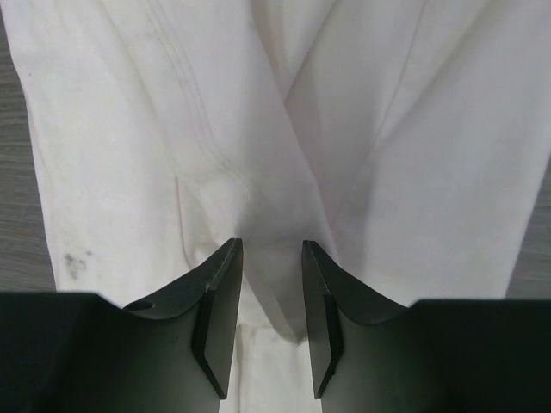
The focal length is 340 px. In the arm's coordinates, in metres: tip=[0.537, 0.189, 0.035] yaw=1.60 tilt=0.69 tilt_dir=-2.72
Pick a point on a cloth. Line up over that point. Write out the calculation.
Cloth: pixel (375, 129)
Spot straight below the gripper: (273, 243)
Error right in the picture ~ 0.042 m
Error up in the picture ~ 0.051 m
Picture right, in the arm's axes = (cos(yaw), sin(yaw)) = (cos(1.60), sin(1.60)) = (-0.029, 1.000)
Picture up, in the arm's axes = (-sin(yaw), cos(yaw)) = (-1.000, -0.029)
Move = error right * picture right + error up * picture up = 0.042 * (-0.029, 1.000) + 0.051 * (-1.000, -0.029) = (-0.052, 0.041) m
Goal = tip + move = (0.537, 0.189) + (-0.052, 0.041) = (0.485, 0.230) m
Distance to move = sqrt((-0.052)**2 + 0.041**2) = 0.066 m
Lined up already (within 0.02 m)? 0.066 >= 0.02, so no
